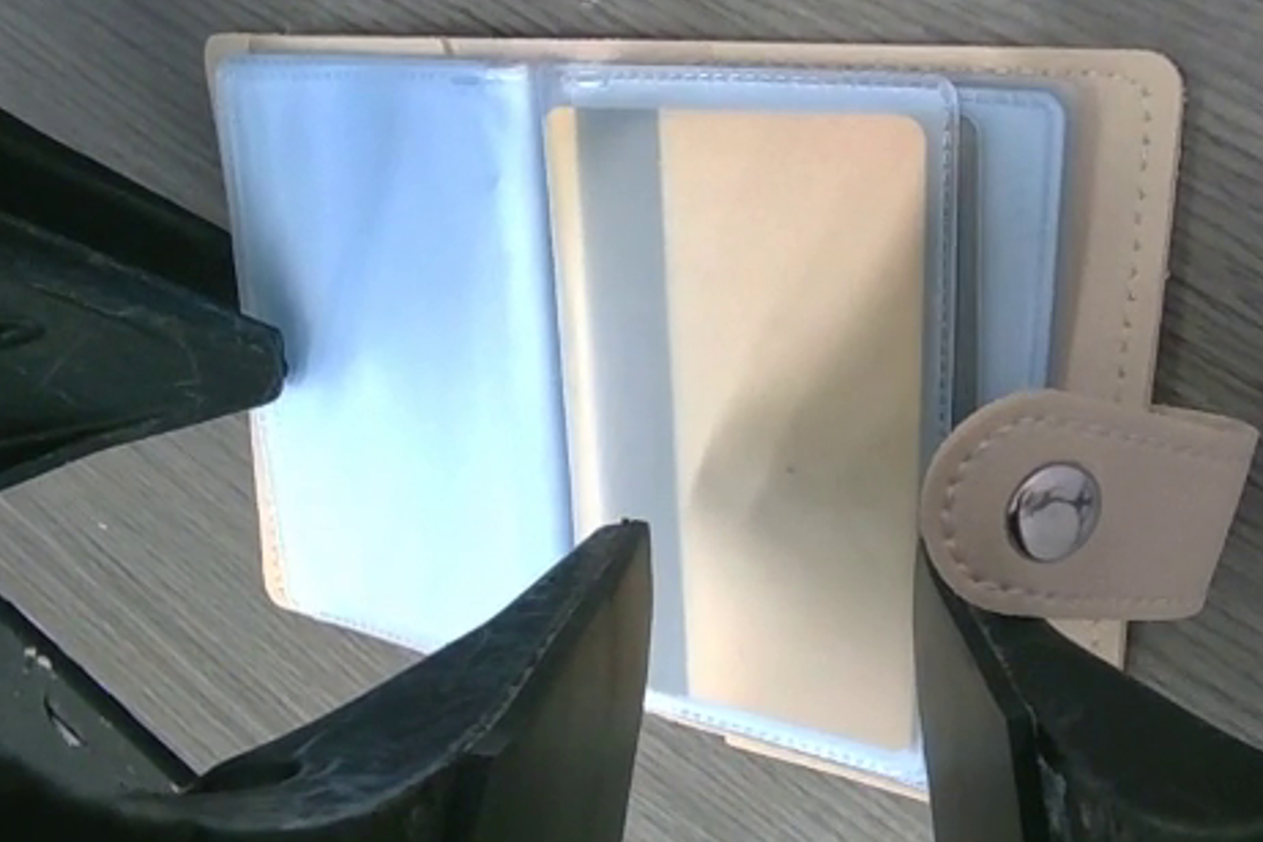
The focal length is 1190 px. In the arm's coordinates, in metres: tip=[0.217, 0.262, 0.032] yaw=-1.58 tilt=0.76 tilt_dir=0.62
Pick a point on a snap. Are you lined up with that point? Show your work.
Snap: at (1053, 509)
Going straight down, the gripper lands at: (819, 525)
Gap right in the image ≈ 0.036 m
Gap up in the image ≈ 0.014 m
Image right, in the arm's axes = (cos(yaw), sin(yaw)) = (cos(-1.58), sin(-1.58)) = (-0.009, -1.000)
Image up, in the arm's axes = (-sin(yaw), cos(yaw)) = (1.000, -0.009)
Move = gap right × image right + gap up × image up = 0.036 × (-0.009, -1.000) + 0.014 × (1.000, -0.009) = (0.014, -0.036) m
New position = tip + move = (0.217, 0.262) + (0.014, -0.036) = (0.231, 0.226) m
Distance to move = √(0.014² + (-0.036)²) = 0.039 m
Lined up (within 0.02 m)? 0.039 ≥ 0.02, so no
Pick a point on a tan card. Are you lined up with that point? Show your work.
Tan card: at (775, 313)
Going straight down, the gripper lands at: (819, 525)
Gap right in the image ≈ -0.006 m
Gap up in the image ≈ 0.029 m
Image right, in the arm's axes = (cos(yaw), sin(yaw)) = (cos(-1.58), sin(-1.58)) = (-0.009, -1.000)
Image up, in the arm's axes = (-sin(yaw), cos(yaw)) = (1.000, -0.009)
Move = gap right × image right + gap up × image up = -0.006 × (-0.009, -1.000) + 0.029 × (1.000, -0.009) = (0.029, 0.006) m
New position = tip + move = (0.217, 0.262) + (0.029, 0.006) = (0.246, 0.268) m
Distance to move = √(0.029² + 0.006²) = 0.030 m
Lined up (within 0.02 m)? 0.030 ≥ 0.02, so no
